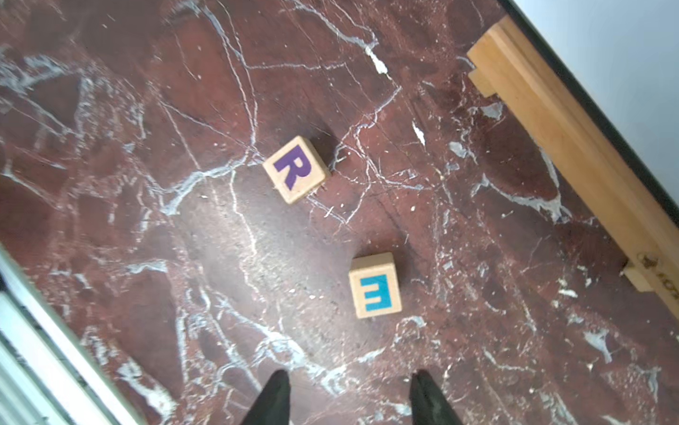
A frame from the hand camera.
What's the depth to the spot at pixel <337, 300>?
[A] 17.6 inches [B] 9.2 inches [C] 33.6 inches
B
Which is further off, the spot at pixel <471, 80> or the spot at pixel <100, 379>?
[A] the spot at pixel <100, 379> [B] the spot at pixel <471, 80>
A
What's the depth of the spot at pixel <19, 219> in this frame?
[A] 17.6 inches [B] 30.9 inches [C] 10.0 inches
C
